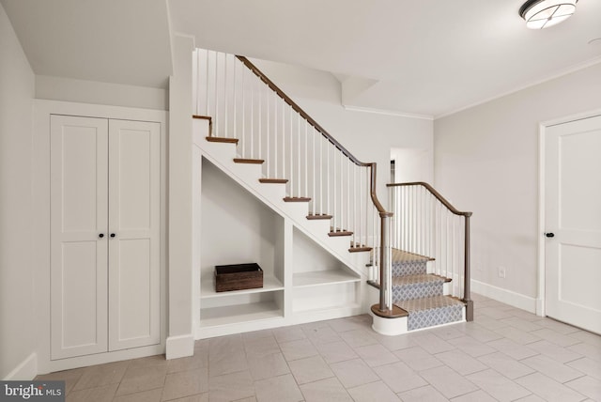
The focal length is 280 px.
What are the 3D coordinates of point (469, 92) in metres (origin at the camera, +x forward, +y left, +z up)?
(3.74, -2.25, 1.45)

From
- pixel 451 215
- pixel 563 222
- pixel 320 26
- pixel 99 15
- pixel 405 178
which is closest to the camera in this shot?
pixel 99 15

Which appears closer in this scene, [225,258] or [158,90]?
[158,90]

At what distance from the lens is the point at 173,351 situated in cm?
241

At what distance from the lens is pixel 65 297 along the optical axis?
225 cm

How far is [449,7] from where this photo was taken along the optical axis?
209 cm

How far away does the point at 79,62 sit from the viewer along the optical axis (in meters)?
2.11

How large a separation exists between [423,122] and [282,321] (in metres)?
3.88

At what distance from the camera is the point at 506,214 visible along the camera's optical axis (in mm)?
3691

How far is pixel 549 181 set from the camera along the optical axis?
325cm

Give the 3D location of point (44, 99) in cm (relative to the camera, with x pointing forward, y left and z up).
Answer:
(219, 201, 80)

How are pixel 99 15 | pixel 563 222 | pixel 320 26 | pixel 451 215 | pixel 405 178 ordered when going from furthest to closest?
1. pixel 405 178
2. pixel 451 215
3. pixel 563 222
4. pixel 320 26
5. pixel 99 15

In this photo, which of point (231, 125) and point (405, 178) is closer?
point (231, 125)

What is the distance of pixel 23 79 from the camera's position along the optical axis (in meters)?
2.03

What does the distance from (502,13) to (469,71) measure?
1.05 meters

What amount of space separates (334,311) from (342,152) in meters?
1.87

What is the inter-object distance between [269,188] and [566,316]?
11.7 ft

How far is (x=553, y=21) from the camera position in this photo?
2133mm

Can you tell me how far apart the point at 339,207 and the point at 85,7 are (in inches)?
131

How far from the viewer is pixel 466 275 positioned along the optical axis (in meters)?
3.19

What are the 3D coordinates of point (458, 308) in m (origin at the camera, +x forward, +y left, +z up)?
(3.10, -1.76, -1.19)

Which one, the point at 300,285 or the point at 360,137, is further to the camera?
the point at 360,137

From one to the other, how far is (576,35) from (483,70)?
0.77 metres
